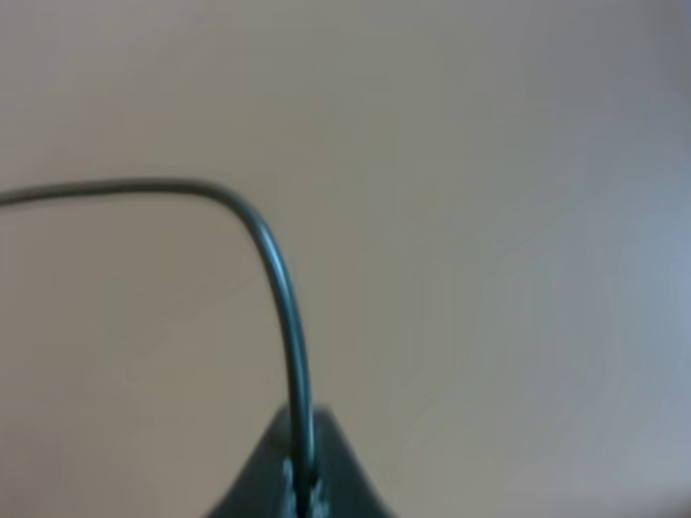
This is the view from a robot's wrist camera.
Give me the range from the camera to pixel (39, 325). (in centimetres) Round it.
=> It's roughly 35 centimetres from the lens.
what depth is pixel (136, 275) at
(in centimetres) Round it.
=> 34 centimetres from the camera.
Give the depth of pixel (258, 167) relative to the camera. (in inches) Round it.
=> 13 inches, roughly.
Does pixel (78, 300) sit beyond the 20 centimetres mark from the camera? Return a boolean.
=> True
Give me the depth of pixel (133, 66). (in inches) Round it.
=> Roughly 11 inches from the viewpoint.
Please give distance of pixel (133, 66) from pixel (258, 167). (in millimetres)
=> The distance is about 104 millimetres.
